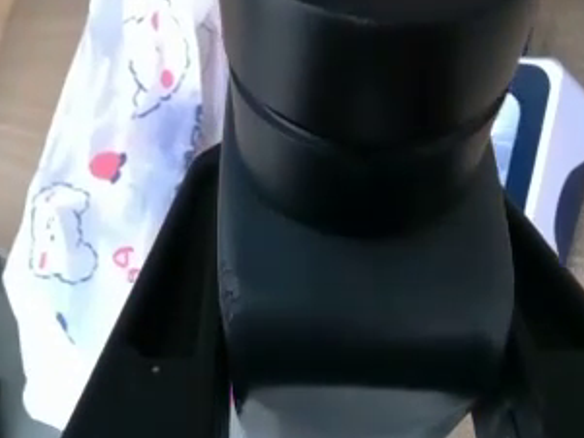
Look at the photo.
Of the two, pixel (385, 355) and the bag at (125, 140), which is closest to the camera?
pixel (385, 355)
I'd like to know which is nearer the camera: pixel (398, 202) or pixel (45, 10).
pixel (398, 202)
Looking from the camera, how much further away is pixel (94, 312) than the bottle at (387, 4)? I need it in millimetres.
370 millimeters
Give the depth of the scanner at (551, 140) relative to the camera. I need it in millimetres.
265 millimeters
